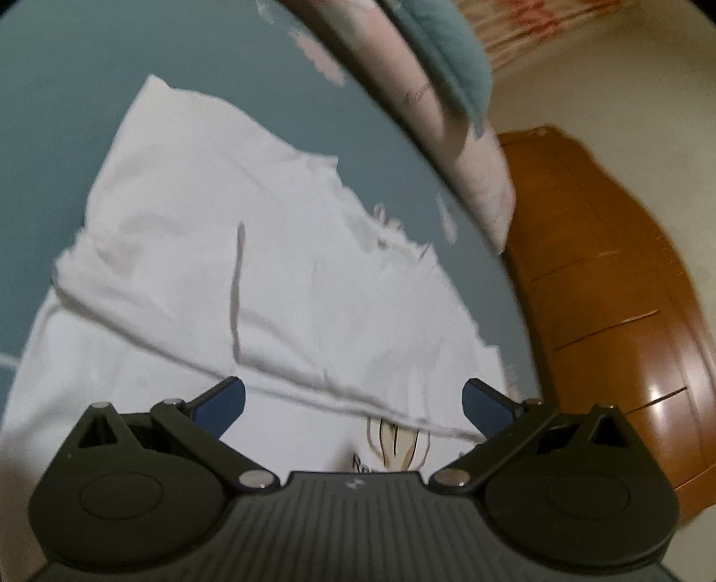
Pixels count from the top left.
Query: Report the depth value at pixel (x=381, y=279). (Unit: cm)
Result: 29.8 centimetres
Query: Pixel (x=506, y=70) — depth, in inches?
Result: 69.2 inches
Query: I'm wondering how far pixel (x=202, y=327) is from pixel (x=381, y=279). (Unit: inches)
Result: 7.4 inches
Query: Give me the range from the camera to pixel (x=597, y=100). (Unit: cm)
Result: 130.3 centimetres
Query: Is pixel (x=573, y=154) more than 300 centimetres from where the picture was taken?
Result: No
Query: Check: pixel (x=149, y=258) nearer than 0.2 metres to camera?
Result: Yes
